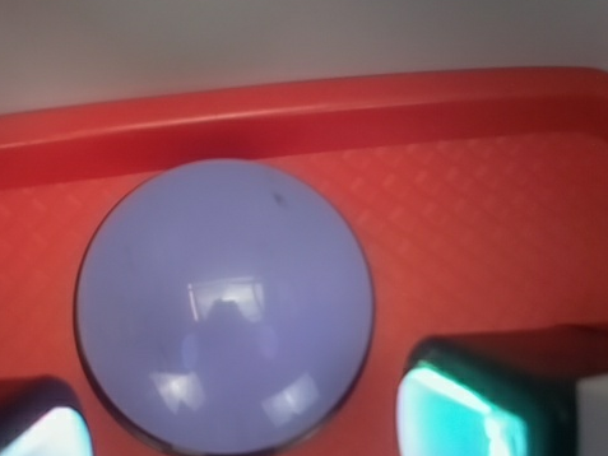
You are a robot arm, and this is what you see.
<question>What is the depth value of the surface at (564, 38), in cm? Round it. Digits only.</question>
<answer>14</answer>
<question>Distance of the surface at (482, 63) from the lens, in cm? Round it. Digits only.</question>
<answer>15</answer>
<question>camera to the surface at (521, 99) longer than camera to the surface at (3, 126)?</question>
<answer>Yes</answer>
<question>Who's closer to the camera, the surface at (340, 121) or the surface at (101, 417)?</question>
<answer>surface at (101, 417)</answer>
